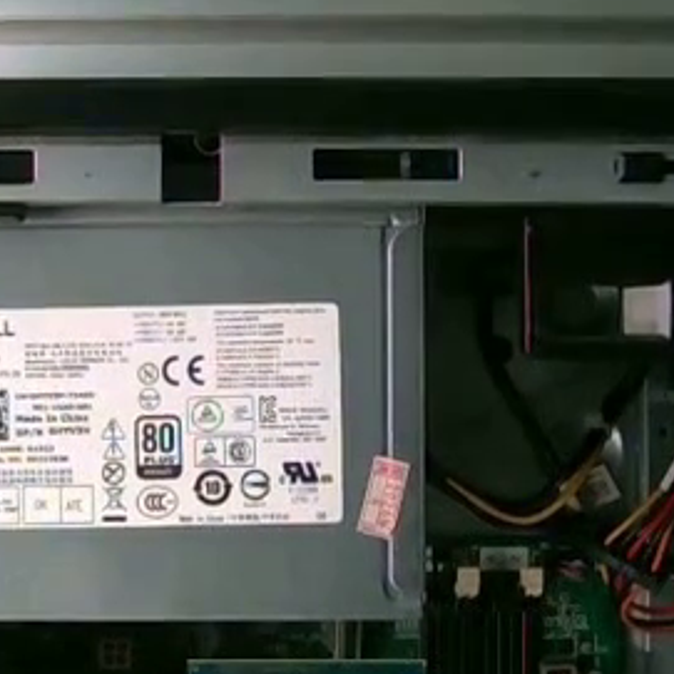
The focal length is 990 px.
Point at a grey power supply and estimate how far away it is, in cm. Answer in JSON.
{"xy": [93, 419], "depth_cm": 19.0}
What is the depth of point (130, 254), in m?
0.19
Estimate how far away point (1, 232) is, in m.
0.19
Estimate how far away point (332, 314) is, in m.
0.19
